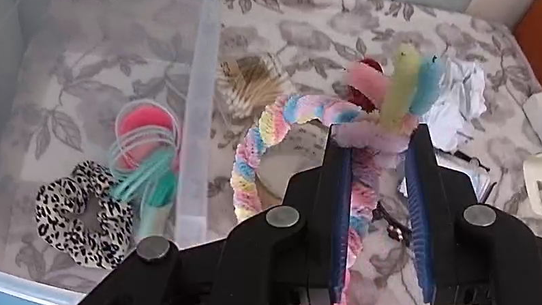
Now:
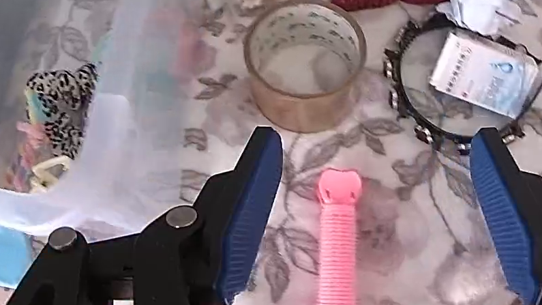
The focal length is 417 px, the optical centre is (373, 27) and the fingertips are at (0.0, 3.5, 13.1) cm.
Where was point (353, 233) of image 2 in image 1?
out of view
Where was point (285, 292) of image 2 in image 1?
out of view
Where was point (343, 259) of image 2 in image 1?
out of view
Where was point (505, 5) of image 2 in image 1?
[464, 126]
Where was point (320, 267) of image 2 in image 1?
out of view
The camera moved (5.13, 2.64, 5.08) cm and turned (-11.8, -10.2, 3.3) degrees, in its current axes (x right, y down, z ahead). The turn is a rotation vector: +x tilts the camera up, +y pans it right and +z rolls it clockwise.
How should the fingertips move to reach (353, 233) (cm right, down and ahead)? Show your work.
In image 1: out of view, so can't triangulate
Estimated depth ~ 23.9 cm
Right of the camera ~ -1.2 cm
Down from the camera ~ 12.9 cm
Offset = (right, down, depth) - fingertips = (-1.2, 12.9, 23.9) - (0.0, 3.5, 13.1) = (-1.2, 9.4, 10.8) cm
Between the fingers? no
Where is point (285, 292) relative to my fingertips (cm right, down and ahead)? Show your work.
In image 1: out of view, so can't triangulate
Estimated depth ~ 22.7 cm
Right of the camera ~ -5.7 cm
Down from the camera ~ 17.2 cm
Offset = (right, down, depth) - fingertips = (-5.7, 17.2, 22.7) - (0.0, 3.5, 13.1) = (-5.7, 13.7, 9.6) cm
Between the fingers? no
